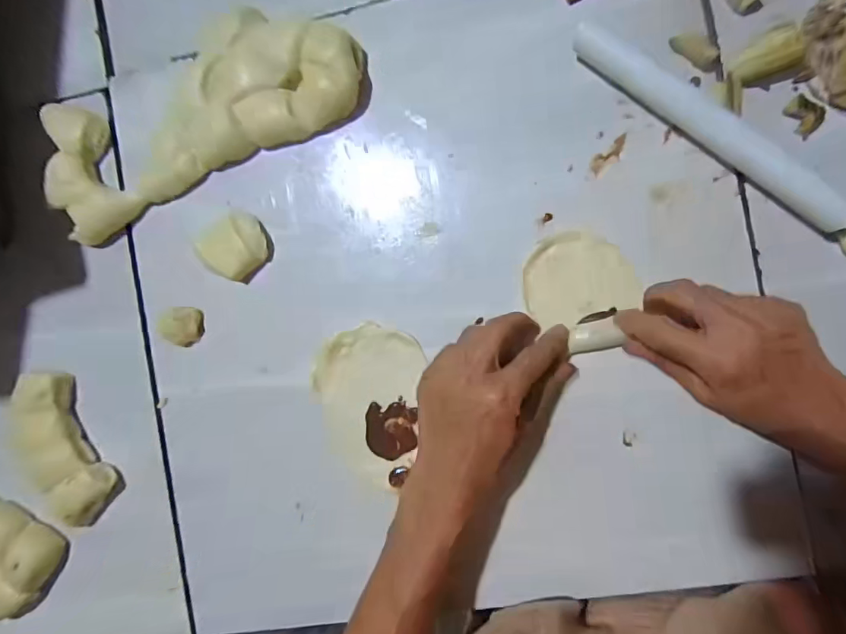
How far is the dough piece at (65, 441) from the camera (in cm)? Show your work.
Endpoints: (23, 374), (95, 523)
Actual size: about 14.2 cm
Apparent size = sqrt((95 - 23)^2 + (523 - 374)^2) = 165 px
Focal length: about 450 px
Distance from the camera = focal length * actual size / apparent size = 450 * 14.2 / 165 = 38.7 cm
